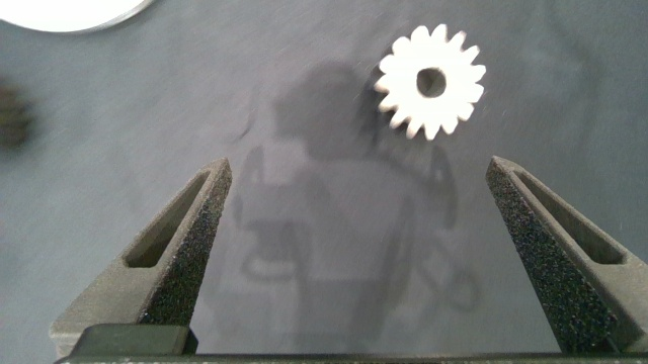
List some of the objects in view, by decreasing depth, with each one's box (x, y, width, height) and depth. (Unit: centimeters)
dark brown object: [0, 82, 30, 65], 18.4 cm
white plastic gear: [374, 24, 112, 117], 16.1 cm

